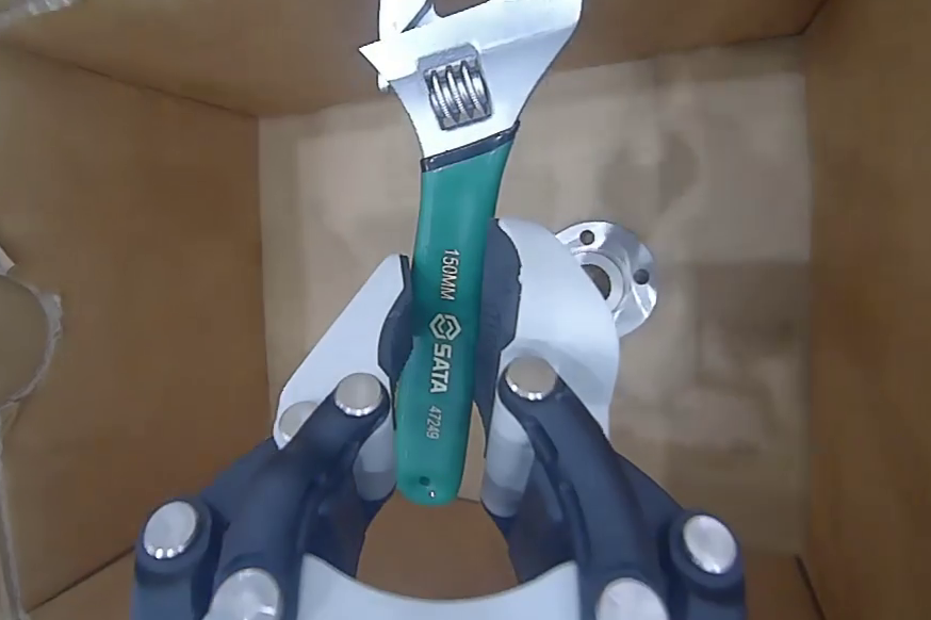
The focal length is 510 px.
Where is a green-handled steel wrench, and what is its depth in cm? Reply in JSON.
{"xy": [462, 74], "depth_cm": 11.1}
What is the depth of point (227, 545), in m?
0.065
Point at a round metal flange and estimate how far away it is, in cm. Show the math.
Position in the image: (614, 258)
Opposite edges: (589, 221), (649, 316)
Size in the image = √((649 − 589)² + (316 − 221)²) = 112 px
True size ≈ 5.1 cm
Depth = focal length × true size / size in the image = 510 × 5.1 / 112 = 23.2 cm
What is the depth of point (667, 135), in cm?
22.8
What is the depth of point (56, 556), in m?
0.196
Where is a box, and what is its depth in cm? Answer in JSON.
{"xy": [79, 226], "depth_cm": 20.8}
